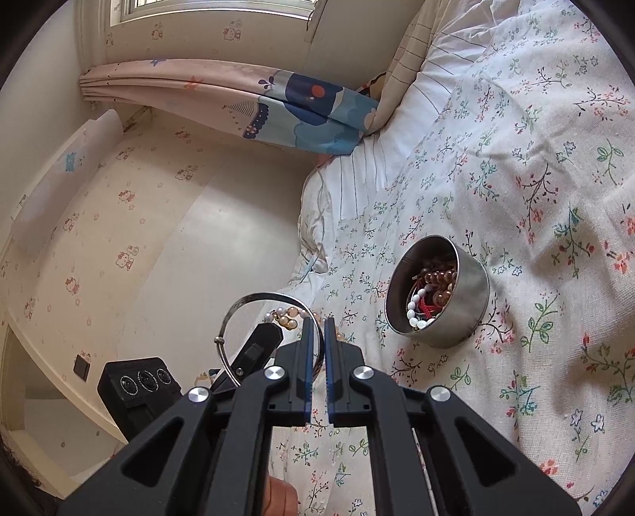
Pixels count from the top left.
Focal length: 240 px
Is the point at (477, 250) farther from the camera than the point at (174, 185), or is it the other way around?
Of the point at (477, 250) and the point at (174, 185), the one farther from the camera is the point at (174, 185).
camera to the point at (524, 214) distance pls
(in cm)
Seen from the camera, the point at (524, 214) lies at a depth of 13.4 cm.
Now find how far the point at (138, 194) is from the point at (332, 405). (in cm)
Going straight from the point at (332, 405) to the point at (138, 194) covers 131.7 cm.
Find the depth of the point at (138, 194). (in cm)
The camera sees the point at (138, 194) at a depth of 93.6 cm.
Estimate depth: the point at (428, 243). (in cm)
The point at (428, 243) is at a depth of 22.5 cm.
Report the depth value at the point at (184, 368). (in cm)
The point at (184, 368) appears at a camera distance of 74.8 cm.
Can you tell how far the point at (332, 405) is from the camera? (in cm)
The camera's distance to the point at (332, 405) comes out to 7.2 cm.
